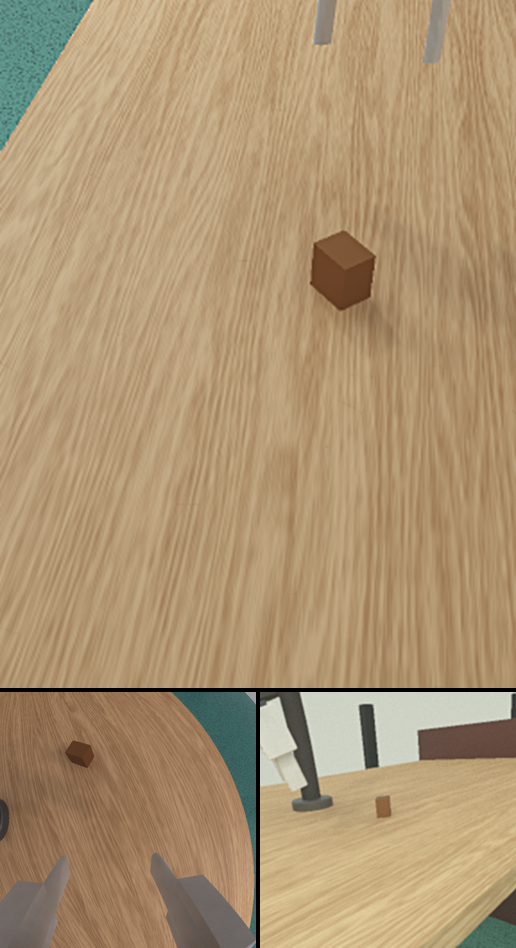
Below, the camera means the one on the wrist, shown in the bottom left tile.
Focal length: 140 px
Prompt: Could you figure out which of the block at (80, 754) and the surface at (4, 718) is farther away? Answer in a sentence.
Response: The more distant is the surface at (4, 718).

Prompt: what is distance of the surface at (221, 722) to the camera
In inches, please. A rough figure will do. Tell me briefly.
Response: 54 in, roughly.

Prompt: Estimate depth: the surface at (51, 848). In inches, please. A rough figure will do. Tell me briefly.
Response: 7 in or so.

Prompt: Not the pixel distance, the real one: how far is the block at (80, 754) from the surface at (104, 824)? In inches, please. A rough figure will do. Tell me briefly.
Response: Straight line: 4 in.

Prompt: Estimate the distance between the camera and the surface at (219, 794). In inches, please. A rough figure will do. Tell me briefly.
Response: Around 8 in.

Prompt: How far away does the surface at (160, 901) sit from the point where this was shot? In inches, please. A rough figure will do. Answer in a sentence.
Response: I'd say 8 in.

